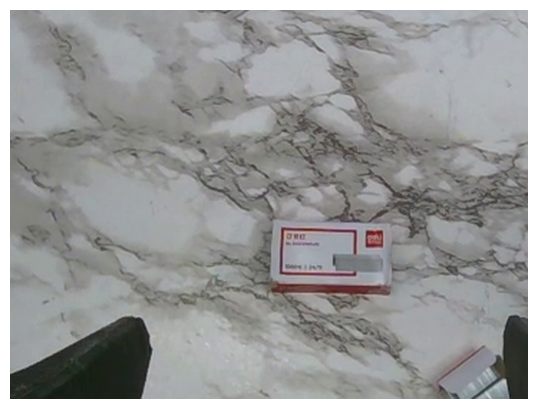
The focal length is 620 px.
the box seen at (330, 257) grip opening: 39 mm
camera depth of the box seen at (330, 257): 348 mm
